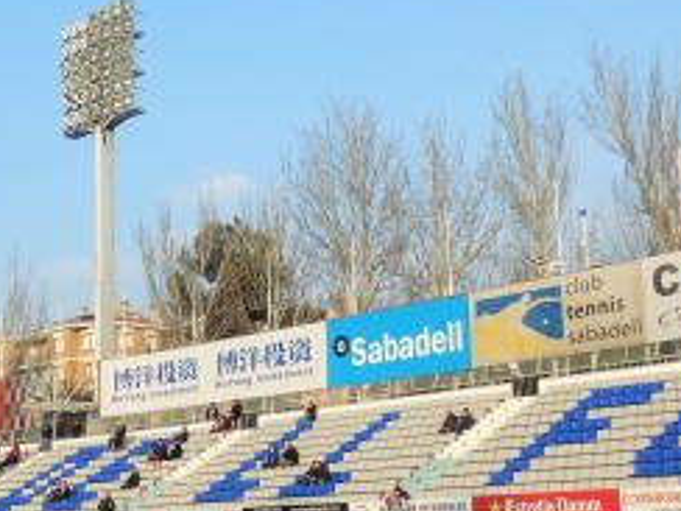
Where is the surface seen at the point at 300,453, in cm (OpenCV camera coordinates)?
(-136, 653, 4491)

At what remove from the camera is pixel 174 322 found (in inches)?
3109

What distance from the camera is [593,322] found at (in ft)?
128

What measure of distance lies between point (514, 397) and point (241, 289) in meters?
38.4

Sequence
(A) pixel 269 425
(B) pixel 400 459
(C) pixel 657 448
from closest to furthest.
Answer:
(C) pixel 657 448 → (B) pixel 400 459 → (A) pixel 269 425

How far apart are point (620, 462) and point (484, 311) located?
894 cm

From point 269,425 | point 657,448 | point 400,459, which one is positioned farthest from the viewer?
point 269,425

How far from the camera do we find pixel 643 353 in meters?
39.4

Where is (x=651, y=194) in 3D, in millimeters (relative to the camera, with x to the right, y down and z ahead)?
(11851, -2365, 52132)

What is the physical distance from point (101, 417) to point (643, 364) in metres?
25.5

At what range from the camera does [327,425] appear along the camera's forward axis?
46427mm

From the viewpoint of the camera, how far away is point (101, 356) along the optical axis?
188 feet

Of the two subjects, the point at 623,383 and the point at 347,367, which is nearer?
the point at 623,383

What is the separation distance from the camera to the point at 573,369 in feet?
136

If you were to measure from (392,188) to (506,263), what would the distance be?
627 centimetres

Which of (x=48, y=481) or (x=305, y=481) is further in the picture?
(x=48, y=481)

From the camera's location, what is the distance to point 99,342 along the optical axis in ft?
189

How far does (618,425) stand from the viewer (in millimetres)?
36291

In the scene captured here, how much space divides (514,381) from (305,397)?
1049cm

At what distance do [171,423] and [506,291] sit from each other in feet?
59.8

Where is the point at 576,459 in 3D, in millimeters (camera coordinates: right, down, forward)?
(6044, 5225, 35415)

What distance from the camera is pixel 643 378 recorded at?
1524 inches

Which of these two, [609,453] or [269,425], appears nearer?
[609,453]
